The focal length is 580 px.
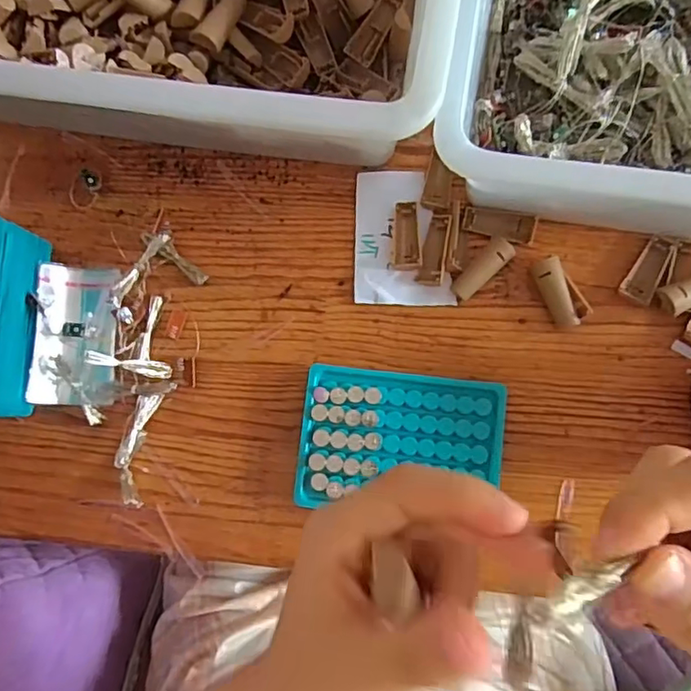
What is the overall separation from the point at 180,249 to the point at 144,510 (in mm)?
191

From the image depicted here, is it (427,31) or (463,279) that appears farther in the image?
(463,279)

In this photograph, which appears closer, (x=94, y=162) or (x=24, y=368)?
(x=24, y=368)

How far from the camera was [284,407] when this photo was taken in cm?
41.1

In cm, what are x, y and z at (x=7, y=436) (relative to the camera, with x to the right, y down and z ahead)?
(-24.9, 6.7, 42.6)

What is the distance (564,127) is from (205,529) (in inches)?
14.16

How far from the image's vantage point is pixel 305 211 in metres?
0.430

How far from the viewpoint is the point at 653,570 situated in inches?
5.80

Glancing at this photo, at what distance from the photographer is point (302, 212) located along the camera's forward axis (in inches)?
16.96

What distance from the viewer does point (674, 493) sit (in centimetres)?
15.1

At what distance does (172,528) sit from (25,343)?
0.166 meters

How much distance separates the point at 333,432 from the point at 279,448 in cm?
4.6

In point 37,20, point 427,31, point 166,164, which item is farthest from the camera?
point 166,164

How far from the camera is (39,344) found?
41.2 centimetres

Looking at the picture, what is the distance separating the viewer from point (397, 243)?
413 mm

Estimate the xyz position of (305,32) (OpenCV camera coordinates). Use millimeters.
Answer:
(-28, -218, 401)

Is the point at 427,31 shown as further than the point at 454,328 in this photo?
No

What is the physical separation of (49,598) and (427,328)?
0.323 metres

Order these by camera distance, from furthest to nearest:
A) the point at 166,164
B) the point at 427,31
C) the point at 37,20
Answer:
the point at 166,164 → the point at 37,20 → the point at 427,31

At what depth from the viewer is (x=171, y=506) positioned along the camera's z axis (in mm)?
406

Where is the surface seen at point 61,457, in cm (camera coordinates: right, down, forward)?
(-20.6, 8.1, 41.8)

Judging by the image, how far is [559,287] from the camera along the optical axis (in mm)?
391

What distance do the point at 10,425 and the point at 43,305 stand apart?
3.74 inches
